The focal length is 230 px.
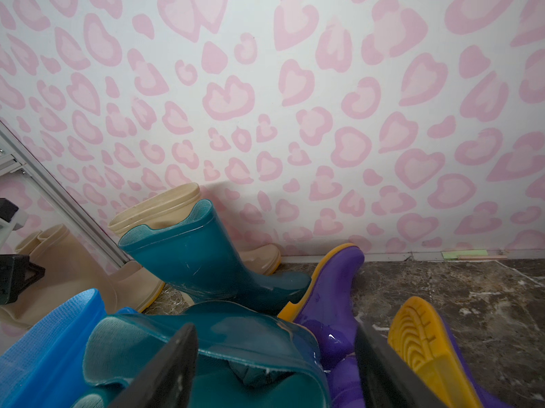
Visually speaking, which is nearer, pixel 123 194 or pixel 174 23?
pixel 174 23

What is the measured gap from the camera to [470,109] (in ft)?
1.083

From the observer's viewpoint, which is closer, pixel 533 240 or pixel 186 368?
pixel 186 368

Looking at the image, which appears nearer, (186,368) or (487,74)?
(186,368)

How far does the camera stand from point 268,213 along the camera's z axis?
1.770 ft

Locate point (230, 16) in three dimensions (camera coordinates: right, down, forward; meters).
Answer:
(-0.061, -0.258, 0.338)

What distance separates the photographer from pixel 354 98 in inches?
14.14

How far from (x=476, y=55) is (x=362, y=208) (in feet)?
0.886

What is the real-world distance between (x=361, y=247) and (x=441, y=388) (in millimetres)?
337

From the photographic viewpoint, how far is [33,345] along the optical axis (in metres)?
0.194

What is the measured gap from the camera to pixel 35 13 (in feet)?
1.306

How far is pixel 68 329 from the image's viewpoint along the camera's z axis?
0.593ft

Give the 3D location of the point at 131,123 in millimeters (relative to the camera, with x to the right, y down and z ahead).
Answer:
(-298, -159, 484)

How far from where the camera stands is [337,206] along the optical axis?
484 mm

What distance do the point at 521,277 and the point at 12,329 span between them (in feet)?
3.619

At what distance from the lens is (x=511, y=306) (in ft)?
1.196

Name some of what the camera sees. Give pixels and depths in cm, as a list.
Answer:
- purple boot (332, 301): 38.8 cm
